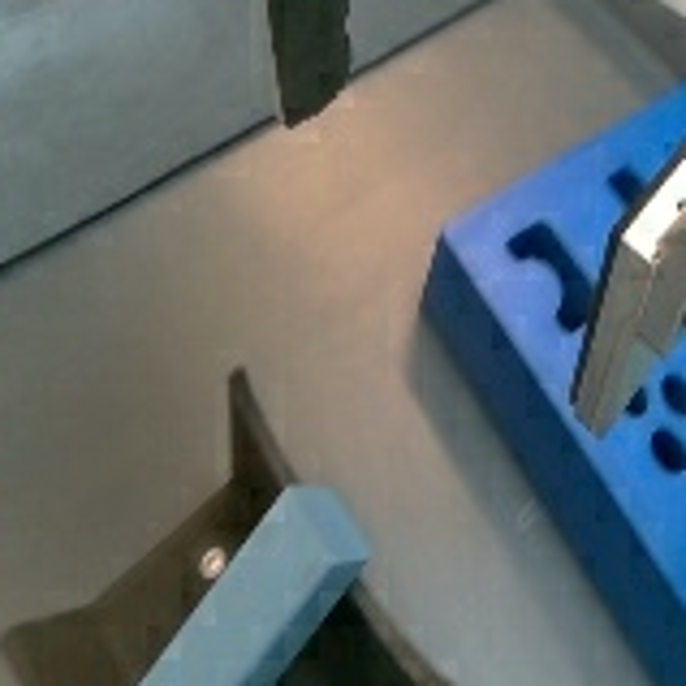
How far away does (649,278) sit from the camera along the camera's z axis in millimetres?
94

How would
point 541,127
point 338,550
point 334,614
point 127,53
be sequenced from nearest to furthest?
point 338,550
point 334,614
point 127,53
point 541,127

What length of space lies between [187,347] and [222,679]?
6.32 inches

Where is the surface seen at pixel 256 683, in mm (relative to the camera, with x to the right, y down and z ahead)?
(-28, 86, 229)

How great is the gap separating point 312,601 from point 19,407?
18.3 centimetres

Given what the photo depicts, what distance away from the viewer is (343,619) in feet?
0.872

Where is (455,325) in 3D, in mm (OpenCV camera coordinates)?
(61, -7, 356)

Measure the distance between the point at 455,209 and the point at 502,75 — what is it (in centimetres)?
11.3

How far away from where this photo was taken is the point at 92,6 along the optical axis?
37.0 cm

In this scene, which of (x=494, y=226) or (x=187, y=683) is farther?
(x=494, y=226)

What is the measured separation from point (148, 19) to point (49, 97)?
0.063 m

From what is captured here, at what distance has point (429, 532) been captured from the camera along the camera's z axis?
12.79 inches

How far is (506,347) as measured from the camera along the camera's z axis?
0.323 metres

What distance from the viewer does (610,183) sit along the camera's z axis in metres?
0.384

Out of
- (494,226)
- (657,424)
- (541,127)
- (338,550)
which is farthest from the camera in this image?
(541,127)

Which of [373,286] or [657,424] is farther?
[373,286]

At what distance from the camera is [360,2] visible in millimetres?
454

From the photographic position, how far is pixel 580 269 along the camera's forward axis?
0.343m

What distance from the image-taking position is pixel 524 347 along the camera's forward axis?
1.036 feet

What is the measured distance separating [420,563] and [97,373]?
17.2 centimetres

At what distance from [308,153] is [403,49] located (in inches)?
4.28

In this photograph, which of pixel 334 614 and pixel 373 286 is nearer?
pixel 334 614

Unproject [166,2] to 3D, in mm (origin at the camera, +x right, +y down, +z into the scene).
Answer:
(-98, -143, 388)
